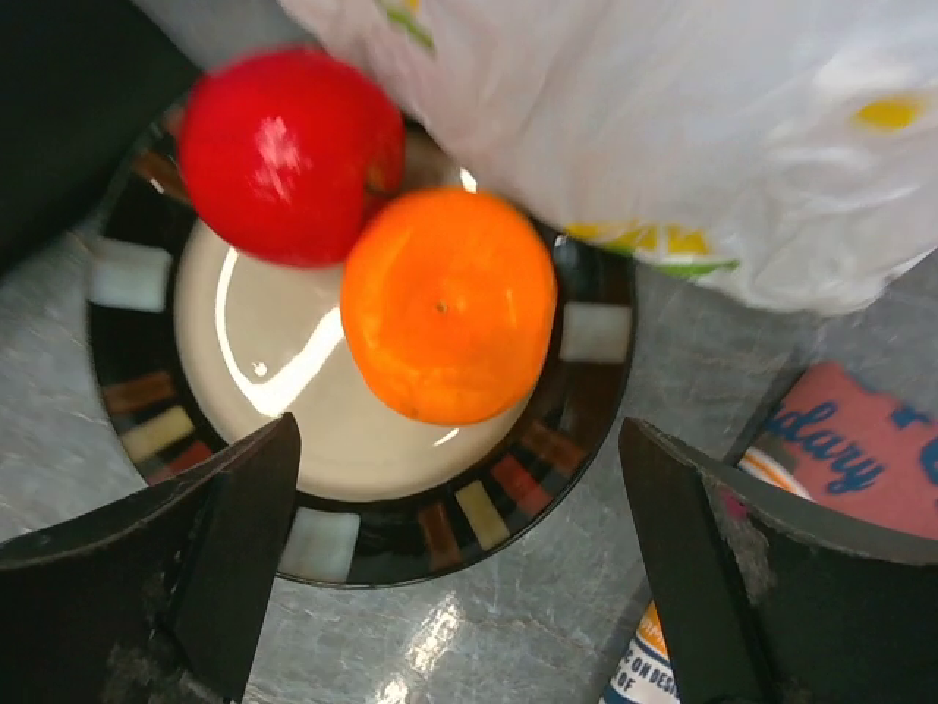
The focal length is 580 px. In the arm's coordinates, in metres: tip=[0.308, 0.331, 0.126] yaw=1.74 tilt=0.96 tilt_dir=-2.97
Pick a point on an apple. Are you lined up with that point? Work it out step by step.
Apple: pixel (289, 154)
Going straight down, the gripper lands at: (460, 427)
Error right in the image ≈ -0.052 m
Error up in the image ≈ 0.085 m
Image right, in the arm's axes = (cos(yaw), sin(yaw)) = (cos(1.74), sin(1.74)) = (-0.168, 0.986)
Image up, in the arm's axes = (-sin(yaw), cos(yaw)) = (-0.986, -0.168)
Move = error right × image right + error up × image up = -0.052 × (-0.168, 0.986) + 0.085 × (-0.986, -0.168) = (-0.075, -0.066) m
Goal = tip + move = (0.308, 0.331) + (-0.075, -0.066) = (0.233, 0.265) m
Length of the move = √((-0.075)² + (-0.066)²) = 0.100 m
Lined up (within 0.02 m)? 0.100 ≥ 0.02, so no
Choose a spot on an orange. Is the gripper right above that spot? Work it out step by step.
Orange: pixel (447, 305)
Going straight down, the gripper lands at: (460, 427)
Error right in the image ≈ -0.003 m
Error up in the image ≈ 0.039 m
Image right, in the arm's axes = (cos(yaw), sin(yaw)) = (cos(1.74), sin(1.74)) = (-0.168, 0.986)
Image up, in the arm's axes = (-sin(yaw), cos(yaw)) = (-0.986, -0.168)
Move = error right × image right + error up × image up = -0.003 × (-0.168, 0.986) + 0.039 × (-0.986, -0.168) = (-0.038, -0.010) m
Goal = tip + move = (0.308, 0.331) + (-0.038, -0.010) = (0.270, 0.321) m
Length of the move = √((-0.038)² + (-0.010)²) = 0.039 m
Lined up (within 0.02 m)? 0.039 ≥ 0.02, so no
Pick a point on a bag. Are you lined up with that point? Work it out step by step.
Bag: pixel (705, 131)
Going straight down, the gripper lands at: (460, 427)
Error right in the image ≈ 0.064 m
Error up in the image ≈ 0.075 m
Image right, in the arm's axes = (cos(yaw), sin(yaw)) = (cos(1.74), sin(1.74)) = (-0.168, 0.986)
Image up, in the arm's axes = (-sin(yaw), cos(yaw)) = (-0.986, -0.168)
Move = error right × image right + error up × image up = 0.064 × (-0.168, 0.986) + 0.075 × (-0.986, -0.168) = (-0.085, 0.051) m
Goal = tip + move = (0.308, 0.331) + (-0.085, 0.051) = (0.223, 0.382) m
Length of the move = √((-0.085)² + 0.051²) = 0.099 m
Lined up (within 0.02 m)? 0.099 ≥ 0.02, so no
